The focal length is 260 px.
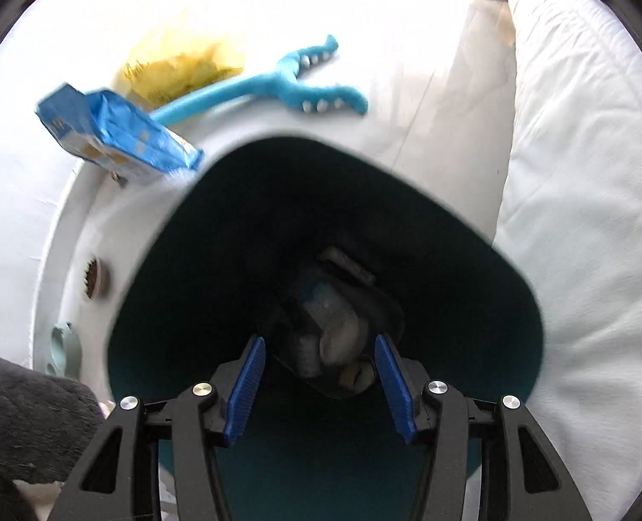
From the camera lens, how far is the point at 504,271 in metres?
0.106

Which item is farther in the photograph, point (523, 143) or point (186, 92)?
point (186, 92)

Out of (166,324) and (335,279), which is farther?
(335,279)

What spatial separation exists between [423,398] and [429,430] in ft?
0.044

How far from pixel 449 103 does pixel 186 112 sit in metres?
0.560

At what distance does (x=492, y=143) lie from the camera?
0.402 meters

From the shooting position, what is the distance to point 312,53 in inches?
18.23

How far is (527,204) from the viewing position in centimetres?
15.4

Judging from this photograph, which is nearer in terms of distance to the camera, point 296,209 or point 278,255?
point 296,209

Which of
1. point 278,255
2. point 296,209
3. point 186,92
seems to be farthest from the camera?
point 186,92

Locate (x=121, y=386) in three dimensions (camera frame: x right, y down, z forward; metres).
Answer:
(-0.136, 0.085, 0.123)

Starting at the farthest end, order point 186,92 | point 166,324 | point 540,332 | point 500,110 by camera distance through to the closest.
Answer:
point 186,92
point 500,110
point 166,324
point 540,332

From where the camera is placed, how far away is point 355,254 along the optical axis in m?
0.311

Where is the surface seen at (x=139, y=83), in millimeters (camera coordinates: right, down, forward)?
(-431, -429, 400)

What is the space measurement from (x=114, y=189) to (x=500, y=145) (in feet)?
2.945

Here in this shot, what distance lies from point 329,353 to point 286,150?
29.4cm

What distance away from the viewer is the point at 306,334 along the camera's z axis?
0.365 metres

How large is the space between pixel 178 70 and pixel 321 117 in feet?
1.195

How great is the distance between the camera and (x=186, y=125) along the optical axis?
49.8 cm

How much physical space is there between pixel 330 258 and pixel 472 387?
235 millimetres

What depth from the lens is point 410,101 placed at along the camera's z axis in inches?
17.30

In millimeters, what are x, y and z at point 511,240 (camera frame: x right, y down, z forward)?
(151, -18, 167)

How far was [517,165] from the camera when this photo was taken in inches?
7.36
